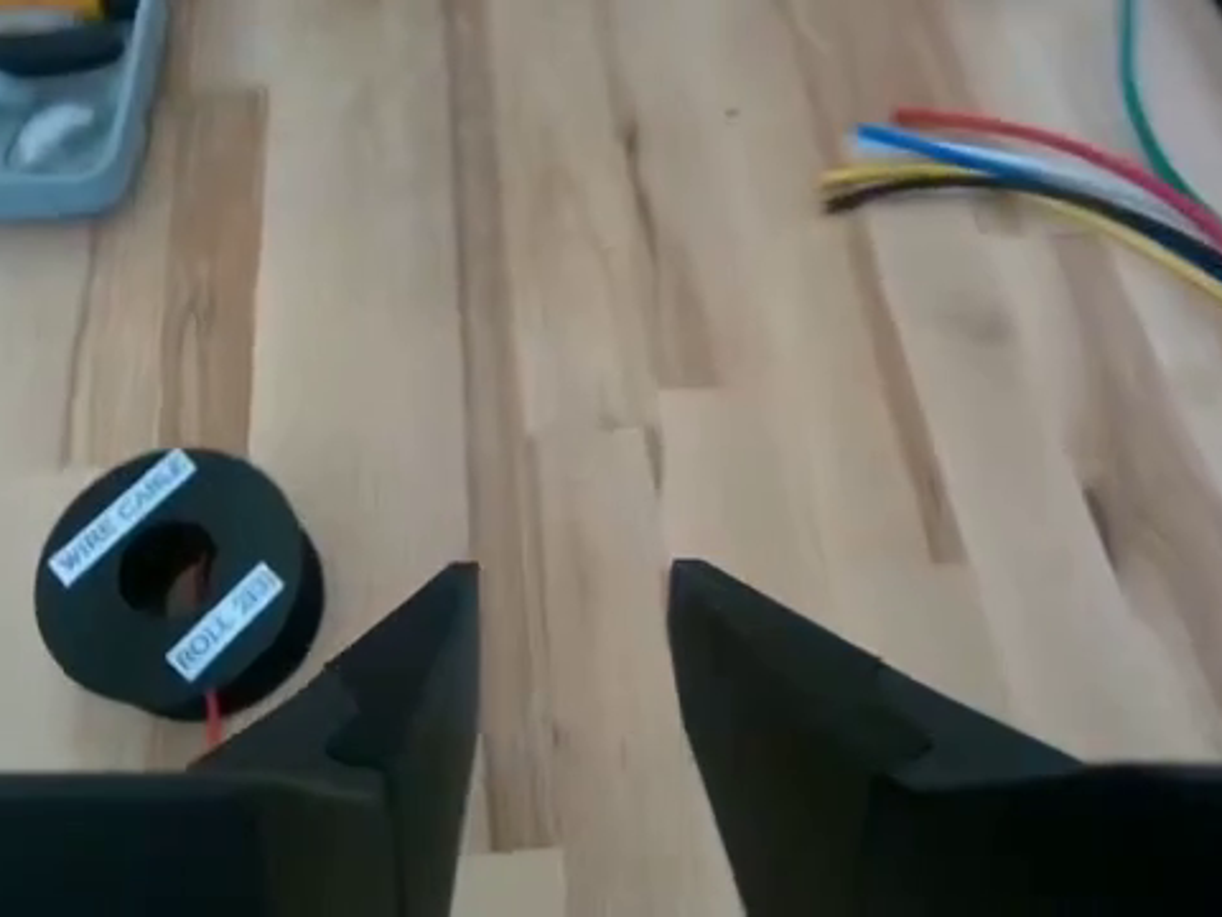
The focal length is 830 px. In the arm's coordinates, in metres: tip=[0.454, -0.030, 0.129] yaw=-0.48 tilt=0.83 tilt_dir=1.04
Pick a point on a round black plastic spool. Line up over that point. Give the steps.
Round black plastic spool: pixel (151, 561)
Where the gripper would land: (518, 741)
Error right in the image ≈ -0.099 m
Error up in the image ≈ 0.040 m
Image right, in the arm's axes = (cos(yaw), sin(yaw)) = (cos(-0.48), sin(-0.48)) = (0.887, -0.462)
Image up, in the arm's axes = (-sin(yaw), cos(yaw)) = (0.462, 0.887)
Move = error right × image right + error up × image up = -0.099 × (0.887, -0.462) + 0.040 × (0.462, 0.887) = (-0.069, 0.081) m
New position = tip + move = (0.454, -0.030) + (-0.069, 0.081) = (0.385, 0.051) m
Length of the move = √((-0.069)² + 0.081²) = 0.106 m
Lined up already (within 0.02 m)? 0.106 ≥ 0.02, so no
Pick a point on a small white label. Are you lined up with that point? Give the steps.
Small white label: pixel (169, 472)
Where the gripper would land: (518, 741)
Error right in the image ≈ -0.096 m
Error up in the image ≈ 0.063 m
Image right, in the arm's axes = (cos(yaw), sin(yaw)) = (cos(-0.48), sin(-0.48)) = (0.887, -0.462)
Image up, in the arm's axes = (-sin(yaw), cos(yaw)) = (0.462, 0.887)
Move = error right × image right + error up × image up = -0.096 × (0.887, -0.462) + 0.063 × (0.462, 0.887) = (-0.056, 0.100) m
New position = tip + move = (0.454, -0.030) + (-0.056, 0.100) = (0.398, 0.070) m
Length of the move = √((-0.056)² + 0.100²) = 0.115 m
Lined up (within 0.02 m)? 0.115 ≥ 0.02, so no
